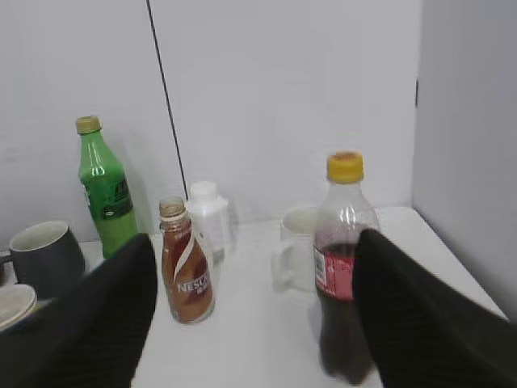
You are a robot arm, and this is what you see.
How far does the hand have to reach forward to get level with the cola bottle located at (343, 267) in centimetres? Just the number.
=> 19.1
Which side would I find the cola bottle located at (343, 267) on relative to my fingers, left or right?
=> right
